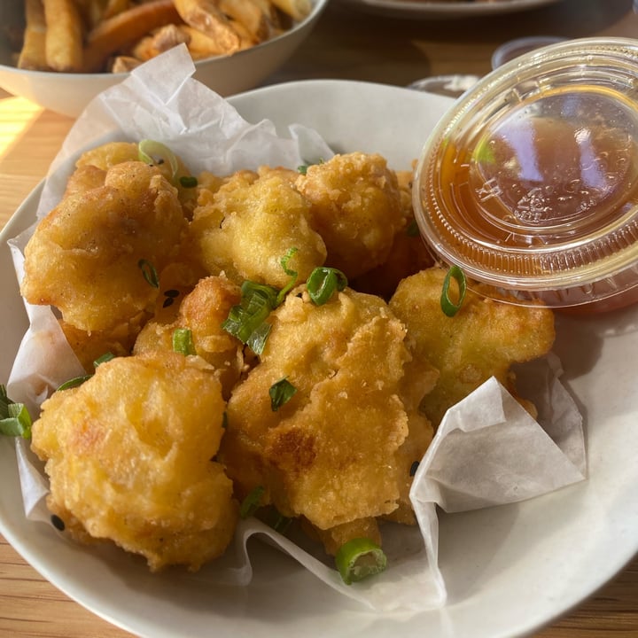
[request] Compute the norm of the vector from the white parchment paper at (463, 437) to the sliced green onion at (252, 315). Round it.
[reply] About 8 centimetres.
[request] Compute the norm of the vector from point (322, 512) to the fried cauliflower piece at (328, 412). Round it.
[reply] About 3 centimetres.
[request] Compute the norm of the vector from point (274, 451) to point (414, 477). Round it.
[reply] About 4 centimetres.
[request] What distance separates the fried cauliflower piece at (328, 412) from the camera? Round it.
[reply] About 29 centimetres.
